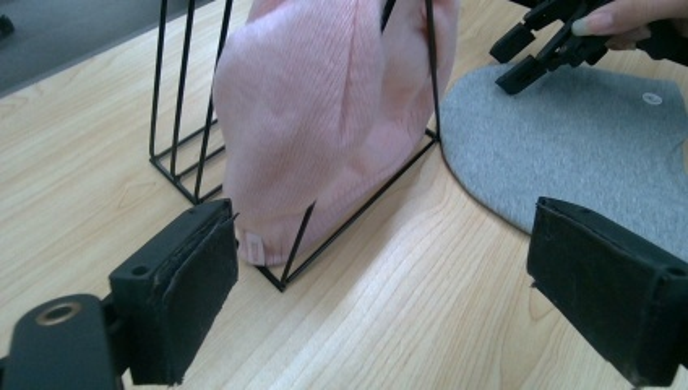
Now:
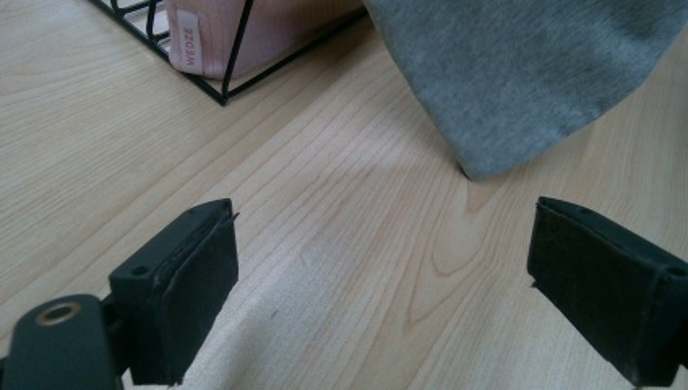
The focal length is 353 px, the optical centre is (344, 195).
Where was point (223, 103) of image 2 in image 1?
[281, 290]
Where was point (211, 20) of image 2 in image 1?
[272, 238]
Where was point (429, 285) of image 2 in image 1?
out of view
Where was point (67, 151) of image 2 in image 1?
hidden
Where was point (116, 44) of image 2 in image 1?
hidden
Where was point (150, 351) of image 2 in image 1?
on the gripper
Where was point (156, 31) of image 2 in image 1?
hidden
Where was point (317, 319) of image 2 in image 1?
out of view
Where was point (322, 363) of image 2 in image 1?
out of view
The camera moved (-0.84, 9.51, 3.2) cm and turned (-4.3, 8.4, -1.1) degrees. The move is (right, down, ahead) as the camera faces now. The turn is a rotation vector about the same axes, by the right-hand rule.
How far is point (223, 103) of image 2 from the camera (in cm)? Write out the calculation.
Match in image 1: (281, 290)
Lens distortion: small
Without the rotation = (281, 290) rotated by (4.3, -8.4, 1.1) degrees = (226, 263)
Disparity in y = 263 - 103 = 160 px
Pixels from centre = 263 - 195 = 68 px
Depth = (focal length × move down - pixels from centre × move ahead) / disparity = (353 × 9.51 - 68 × 3.2) / 160 = (3357.03 - 217.6) / 160 = 3139.43 / 160 = 19.6 cm
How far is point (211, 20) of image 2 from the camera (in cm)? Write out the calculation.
Match in image 1: (272, 238)
Lens distortion: small
Without the rotation = (272, 238) rotated by (4.3, -8.4, 1.1) degrees = (216, 211)
Disparity in y = 211 - 20 = 191 px
Pixels from centre = 211 - 195 = 16 px
Depth = (focal length × move down - pixels from centre × move ahead) / disparity = (353 × 9.51 - 16 × 3.2) / 191 = (3357.03 - 51.2) / 191 = 3305.83 / 191 = 17.3 cm
